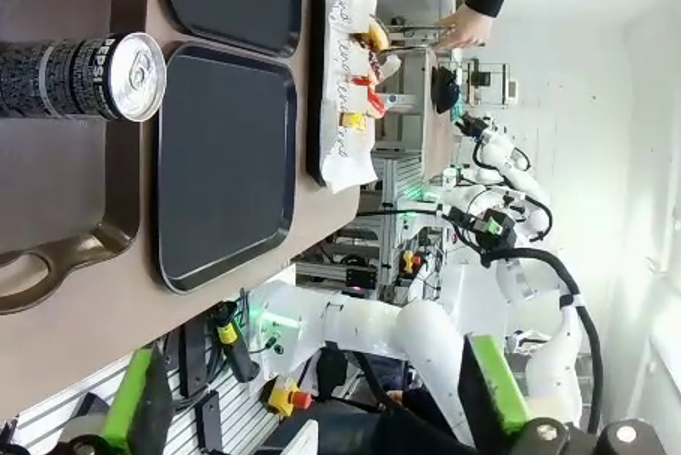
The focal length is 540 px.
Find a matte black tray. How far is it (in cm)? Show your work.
Position in the image: (228, 110)
Edges: (222, 273), (227, 51)
Size in the image = √((227 - 222)² + (273 - 51)²) = 222 px
True size ≈ 26.7 cm
Depth = focal length · true size / size in the image = 540 · 26.7 / 222 = 64.9 cm
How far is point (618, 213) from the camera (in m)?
4.175
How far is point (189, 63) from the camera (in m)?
0.544
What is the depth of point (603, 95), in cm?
410.8
